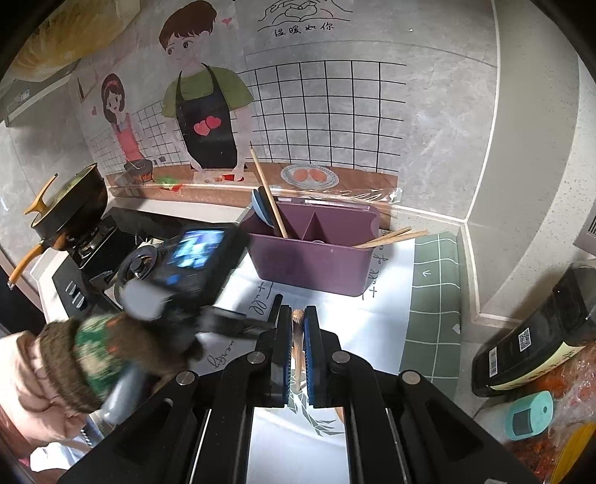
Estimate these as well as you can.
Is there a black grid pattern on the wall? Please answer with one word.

Yes

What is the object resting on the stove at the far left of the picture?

It is a dark cooking pan with a lid.

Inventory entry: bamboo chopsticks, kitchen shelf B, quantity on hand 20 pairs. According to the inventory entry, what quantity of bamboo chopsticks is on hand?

20 pairs

If I drew a straight line from the point seen at <261, 209> to the caddy seen at <312, 261>, how long would it be? I need it in inches. Just the number.

4.3

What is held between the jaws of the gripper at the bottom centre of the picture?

A thin, light-brown wooden utensil

